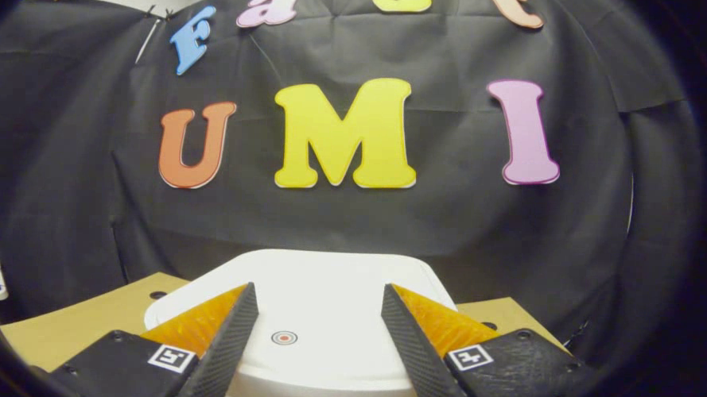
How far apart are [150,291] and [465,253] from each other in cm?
88.3

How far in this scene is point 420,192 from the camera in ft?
1.87

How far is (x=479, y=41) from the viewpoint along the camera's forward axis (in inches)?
20.16

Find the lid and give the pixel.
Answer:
[302, 326]

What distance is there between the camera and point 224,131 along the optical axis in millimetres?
643

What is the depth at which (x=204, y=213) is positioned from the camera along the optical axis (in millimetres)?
653

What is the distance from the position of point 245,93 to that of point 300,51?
21.4 cm

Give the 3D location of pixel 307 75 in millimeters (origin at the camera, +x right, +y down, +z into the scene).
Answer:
(-113, -370, 593)

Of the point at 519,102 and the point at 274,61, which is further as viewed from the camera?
the point at 274,61

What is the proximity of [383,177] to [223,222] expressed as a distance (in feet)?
1.52

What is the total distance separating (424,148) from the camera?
1.848ft

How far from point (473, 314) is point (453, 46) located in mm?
802

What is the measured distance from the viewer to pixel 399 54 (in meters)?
0.56

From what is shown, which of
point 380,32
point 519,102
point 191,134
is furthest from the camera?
point 191,134

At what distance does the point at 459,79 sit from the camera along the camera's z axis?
541 mm

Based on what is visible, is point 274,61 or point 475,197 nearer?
point 475,197

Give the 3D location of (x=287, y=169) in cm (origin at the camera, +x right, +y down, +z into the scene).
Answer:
(-16.6, -8.3, 62.3)

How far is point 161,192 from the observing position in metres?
0.66
